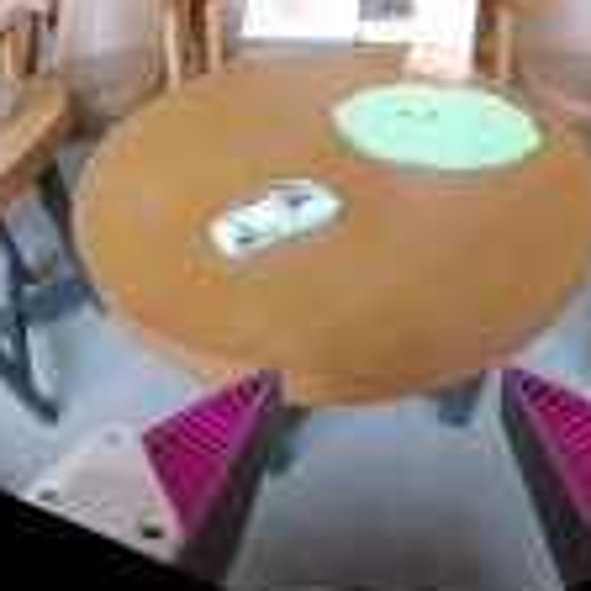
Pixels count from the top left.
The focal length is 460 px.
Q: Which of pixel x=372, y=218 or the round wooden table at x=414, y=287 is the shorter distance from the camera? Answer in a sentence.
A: Out of pixel x=372, y=218 and the round wooden table at x=414, y=287, closest to the camera is the round wooden table at x=414, y=287.
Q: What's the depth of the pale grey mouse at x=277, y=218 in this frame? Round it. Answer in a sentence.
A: The range from the camera to the pale grey mouse at x=277, y=218 is 39 cm.
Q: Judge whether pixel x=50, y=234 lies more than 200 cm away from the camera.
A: No.
